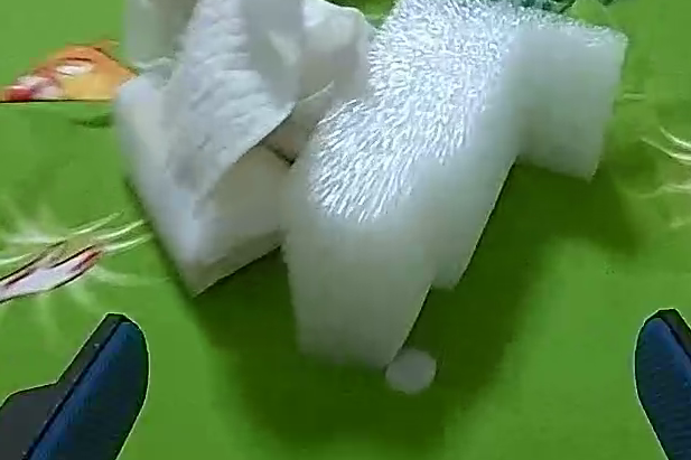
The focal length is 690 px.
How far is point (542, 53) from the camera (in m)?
0.17
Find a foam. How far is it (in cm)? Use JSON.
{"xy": [477, 87], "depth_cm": 15.7}
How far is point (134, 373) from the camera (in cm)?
10.7
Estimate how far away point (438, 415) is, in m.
0.15
